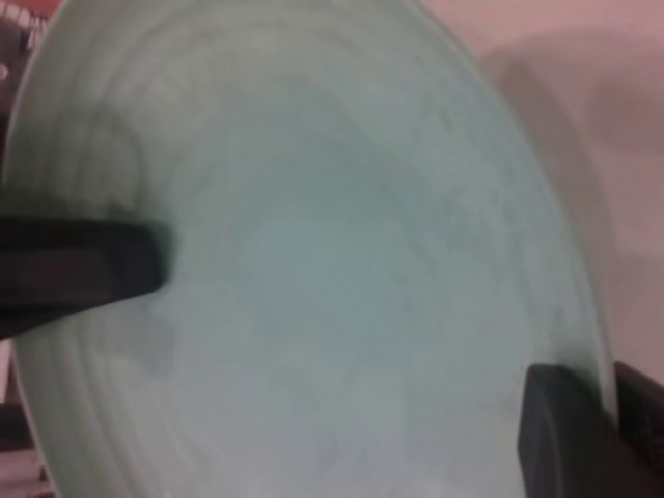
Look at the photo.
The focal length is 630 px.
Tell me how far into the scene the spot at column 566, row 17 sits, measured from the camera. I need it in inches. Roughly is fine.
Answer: 8 in.
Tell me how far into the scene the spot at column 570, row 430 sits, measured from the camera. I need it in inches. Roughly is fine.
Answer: 4 in.
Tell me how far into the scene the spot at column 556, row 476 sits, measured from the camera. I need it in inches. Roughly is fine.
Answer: 3 in.
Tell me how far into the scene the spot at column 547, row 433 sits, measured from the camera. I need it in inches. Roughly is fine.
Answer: 4 in.
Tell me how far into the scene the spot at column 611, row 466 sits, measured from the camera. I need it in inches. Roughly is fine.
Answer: 4 in.
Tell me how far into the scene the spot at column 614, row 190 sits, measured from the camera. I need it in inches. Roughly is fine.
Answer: 8 in.
